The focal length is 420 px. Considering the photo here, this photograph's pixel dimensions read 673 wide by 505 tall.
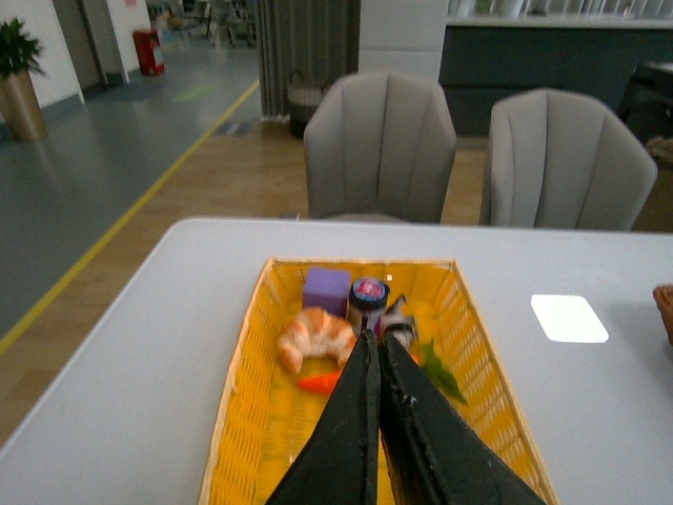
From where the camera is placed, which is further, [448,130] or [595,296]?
[448,130]

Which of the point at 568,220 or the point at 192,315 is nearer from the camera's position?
the point at 192,315

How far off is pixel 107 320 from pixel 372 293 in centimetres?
39.6

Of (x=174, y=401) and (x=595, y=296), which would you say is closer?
(x=174, y=401)

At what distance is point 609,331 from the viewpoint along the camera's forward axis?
1.956 ft

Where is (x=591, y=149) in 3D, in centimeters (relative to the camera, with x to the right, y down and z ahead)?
(67.8, -28.9, 110.4)

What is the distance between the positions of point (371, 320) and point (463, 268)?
279 millimetres

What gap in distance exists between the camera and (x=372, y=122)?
3.963 feet

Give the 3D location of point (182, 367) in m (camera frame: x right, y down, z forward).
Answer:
(-0.197, 0.139, 0.535)

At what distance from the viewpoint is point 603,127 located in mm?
1088

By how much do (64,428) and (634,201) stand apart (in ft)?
4.195

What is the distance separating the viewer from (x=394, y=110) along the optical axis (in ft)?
3.872

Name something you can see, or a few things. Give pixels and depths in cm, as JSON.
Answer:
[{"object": "yellow basket", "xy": [240, 400], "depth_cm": 41.8}]

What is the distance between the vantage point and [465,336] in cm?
52.4

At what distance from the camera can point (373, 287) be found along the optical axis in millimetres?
523

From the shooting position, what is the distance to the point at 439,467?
61 millimetres

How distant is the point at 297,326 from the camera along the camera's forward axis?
0.507 m

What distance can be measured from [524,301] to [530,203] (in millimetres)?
569
